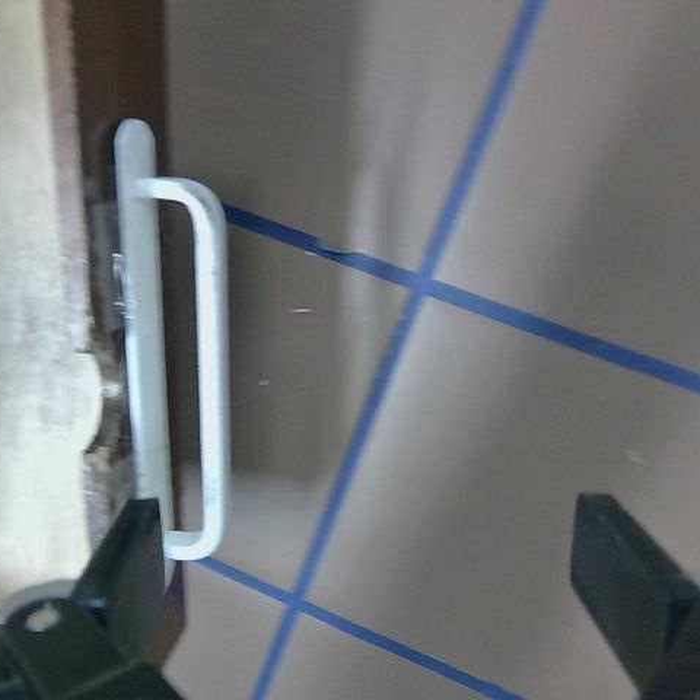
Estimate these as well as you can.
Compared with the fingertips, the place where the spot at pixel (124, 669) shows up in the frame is lower.
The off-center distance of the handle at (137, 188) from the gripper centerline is 8.0 cm left.
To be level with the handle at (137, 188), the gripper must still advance 11.1 cm.
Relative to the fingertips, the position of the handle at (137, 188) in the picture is higher.
